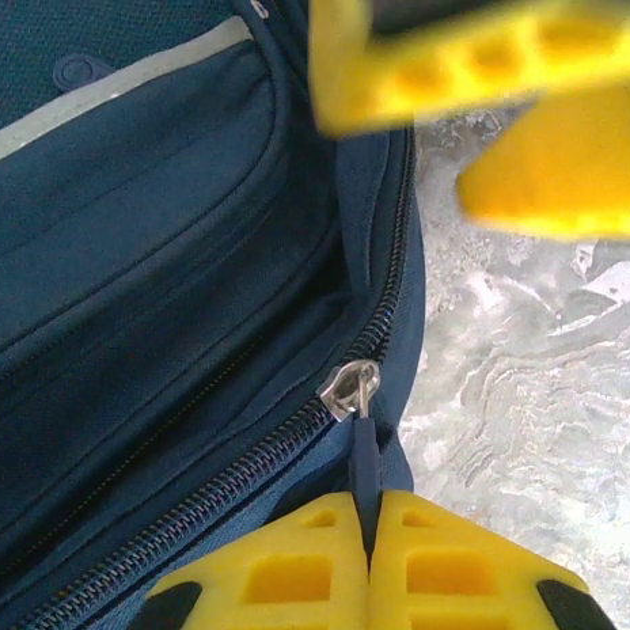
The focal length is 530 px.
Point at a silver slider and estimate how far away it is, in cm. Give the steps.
Pixel: (352, 390)
Edges: (318, 391), (375, 391)
Size in the image = 375 − 318 = 57 px
Physical size ≈ 1.1 cm
Distance = focal length × physical size / size in the image = 530 × 1.1 / 57 = 10.2 cm
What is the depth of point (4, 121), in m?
0.138
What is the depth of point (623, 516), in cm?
20.9
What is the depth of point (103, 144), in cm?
13.8
